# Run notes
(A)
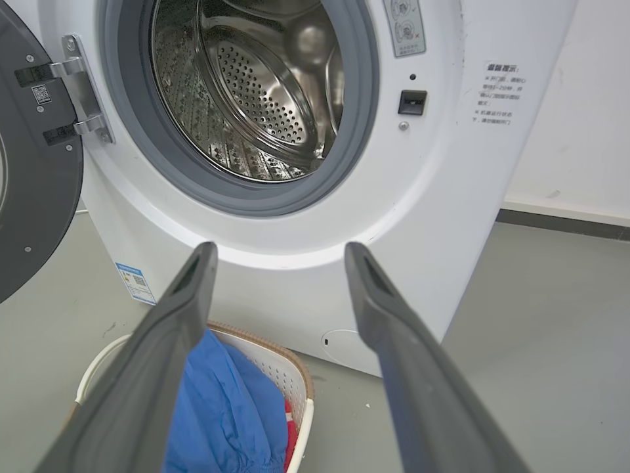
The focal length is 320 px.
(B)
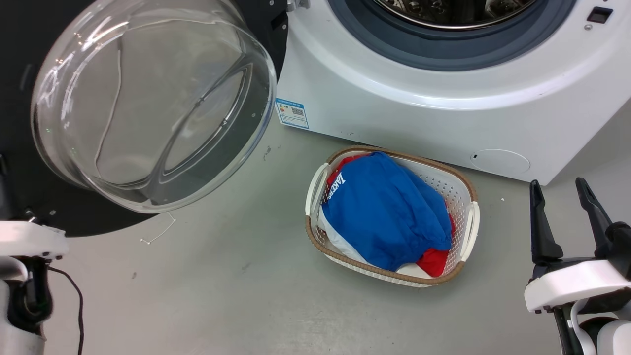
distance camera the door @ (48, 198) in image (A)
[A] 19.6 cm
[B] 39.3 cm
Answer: B
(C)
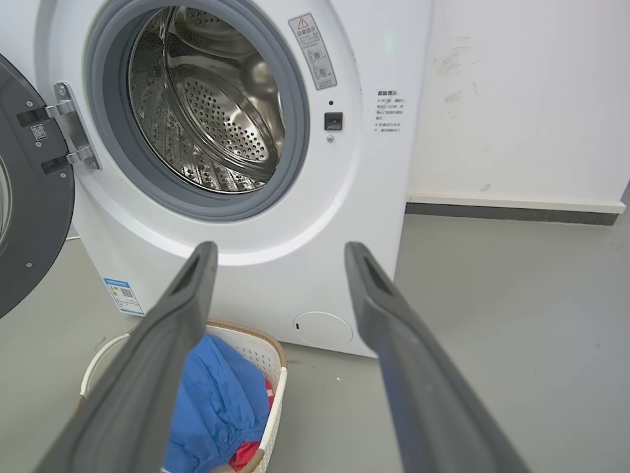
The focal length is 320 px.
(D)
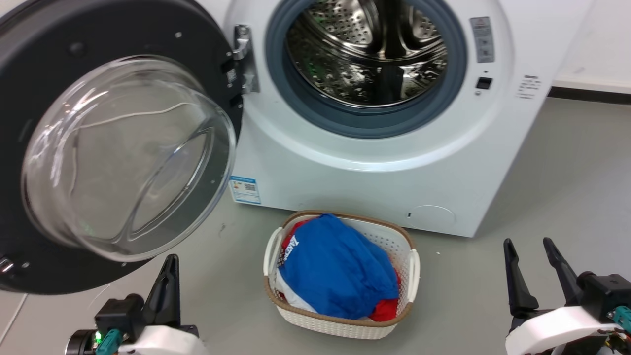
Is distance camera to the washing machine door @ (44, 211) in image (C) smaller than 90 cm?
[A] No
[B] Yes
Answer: B
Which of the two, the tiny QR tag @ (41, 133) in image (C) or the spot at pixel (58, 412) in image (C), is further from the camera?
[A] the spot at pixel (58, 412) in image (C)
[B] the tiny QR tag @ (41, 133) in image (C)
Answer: A
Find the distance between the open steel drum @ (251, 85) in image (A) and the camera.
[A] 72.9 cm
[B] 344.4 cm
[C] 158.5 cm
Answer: A
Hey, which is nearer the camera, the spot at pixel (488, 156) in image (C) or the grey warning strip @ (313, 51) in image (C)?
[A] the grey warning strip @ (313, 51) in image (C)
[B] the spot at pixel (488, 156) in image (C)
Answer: A
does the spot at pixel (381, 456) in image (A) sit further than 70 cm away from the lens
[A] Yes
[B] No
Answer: B
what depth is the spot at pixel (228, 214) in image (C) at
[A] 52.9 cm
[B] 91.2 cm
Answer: A
